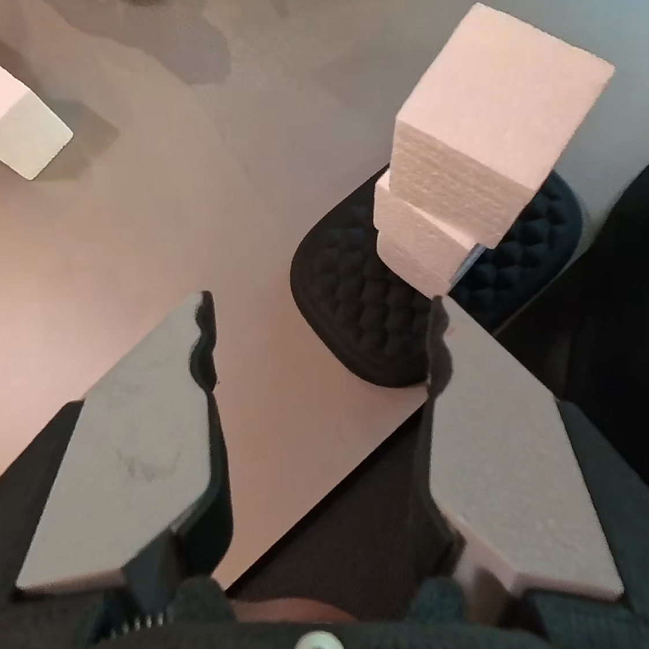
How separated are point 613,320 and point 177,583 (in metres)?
0.280

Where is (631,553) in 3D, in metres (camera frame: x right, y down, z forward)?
(0.043, 0.032, 0.063)

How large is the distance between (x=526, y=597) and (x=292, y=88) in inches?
14.21

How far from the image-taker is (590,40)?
13.25 inches

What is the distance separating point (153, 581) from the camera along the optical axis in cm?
6.4

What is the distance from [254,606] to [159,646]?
25.9 centimetres

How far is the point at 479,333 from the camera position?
0.364 ft

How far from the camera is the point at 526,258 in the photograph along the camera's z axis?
0.288 m

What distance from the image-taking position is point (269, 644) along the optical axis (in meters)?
0.050

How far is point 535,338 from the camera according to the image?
29.4 cm

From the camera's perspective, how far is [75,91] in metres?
0.363

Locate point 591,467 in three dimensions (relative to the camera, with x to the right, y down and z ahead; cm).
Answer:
(4.4, 2.4, 7.7)

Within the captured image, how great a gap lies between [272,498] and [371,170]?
0.231m

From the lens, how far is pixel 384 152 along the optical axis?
332 mm

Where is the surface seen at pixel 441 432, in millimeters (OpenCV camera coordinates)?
(21, 20, 83)

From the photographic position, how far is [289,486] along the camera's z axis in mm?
289
